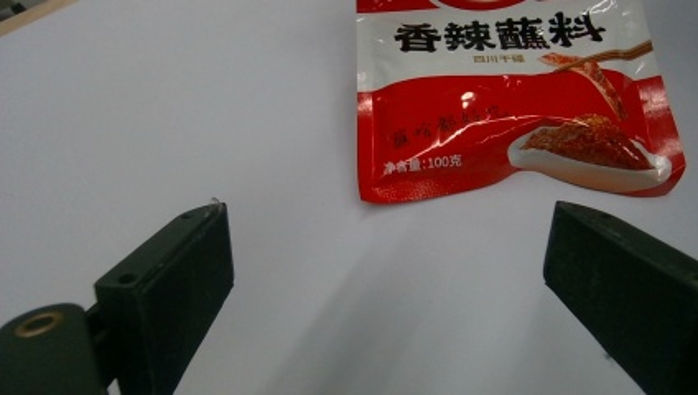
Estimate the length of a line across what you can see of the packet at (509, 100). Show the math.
Actual size ≈ 15.2 cm
Opposite edges: (358, 102), (668, 98)
Apparent size = √((668 − 358)² + (102 − 98)²) = 310 px
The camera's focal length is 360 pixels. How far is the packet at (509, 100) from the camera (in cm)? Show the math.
Depth = focal length × actual size / apparent size = 360 × 15.2 / 310 = 17.7 cm
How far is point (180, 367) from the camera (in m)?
0.072
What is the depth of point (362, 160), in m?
0.179
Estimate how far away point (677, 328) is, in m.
0.063
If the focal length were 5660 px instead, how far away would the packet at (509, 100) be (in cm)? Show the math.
Depth = focal length × actual size / apparent size = 5660 × 15.2 / 310 = 277.5 cm
